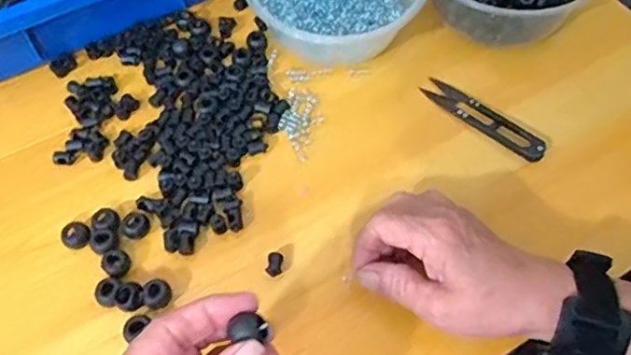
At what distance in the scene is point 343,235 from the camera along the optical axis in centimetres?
38.6

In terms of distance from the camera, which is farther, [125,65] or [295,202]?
[125,65]

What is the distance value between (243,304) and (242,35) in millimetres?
277

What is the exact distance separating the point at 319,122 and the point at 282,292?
0.134 m

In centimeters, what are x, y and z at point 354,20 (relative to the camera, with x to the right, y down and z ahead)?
(3.1, -12.4, 46.6)

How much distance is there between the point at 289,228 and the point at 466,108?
0.167 m

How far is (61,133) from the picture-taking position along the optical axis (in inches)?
16.86

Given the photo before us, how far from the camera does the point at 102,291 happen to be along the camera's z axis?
0.357m

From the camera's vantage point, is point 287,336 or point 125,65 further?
point 125,65

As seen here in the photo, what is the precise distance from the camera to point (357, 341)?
0.358m

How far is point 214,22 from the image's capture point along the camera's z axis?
49.4 cm

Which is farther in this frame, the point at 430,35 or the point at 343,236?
the point at 430,35

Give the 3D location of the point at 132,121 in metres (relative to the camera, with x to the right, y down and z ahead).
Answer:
(-0.136, -0.041, 0.438)

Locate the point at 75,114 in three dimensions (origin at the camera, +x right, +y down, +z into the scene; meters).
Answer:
(-0.179, -0.047, 0.439)

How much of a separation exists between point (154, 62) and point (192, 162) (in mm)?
109

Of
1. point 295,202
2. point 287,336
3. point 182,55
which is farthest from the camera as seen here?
point 182,55

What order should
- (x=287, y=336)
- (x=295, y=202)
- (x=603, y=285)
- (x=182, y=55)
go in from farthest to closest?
(x=182, y=55) > (x=295, y=202) > (x=287, y=336) > (x=603, y=285)

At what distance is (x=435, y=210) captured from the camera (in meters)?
0.337

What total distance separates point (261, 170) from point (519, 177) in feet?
0.596

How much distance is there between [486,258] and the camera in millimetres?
319

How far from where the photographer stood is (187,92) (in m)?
0.449

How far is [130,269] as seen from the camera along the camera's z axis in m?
0.373

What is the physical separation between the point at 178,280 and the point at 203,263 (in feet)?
0.062
